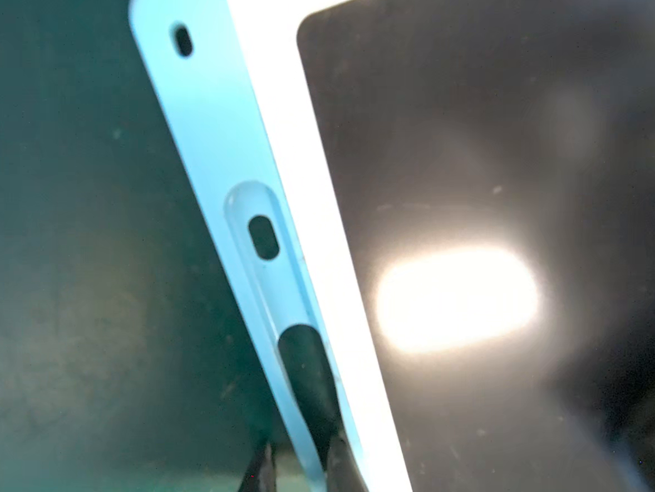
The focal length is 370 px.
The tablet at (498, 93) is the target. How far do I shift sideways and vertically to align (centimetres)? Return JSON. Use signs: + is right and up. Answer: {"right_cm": 3.6, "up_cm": 7.8}
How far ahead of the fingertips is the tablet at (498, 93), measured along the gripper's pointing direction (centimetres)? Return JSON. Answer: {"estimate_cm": 0.9}
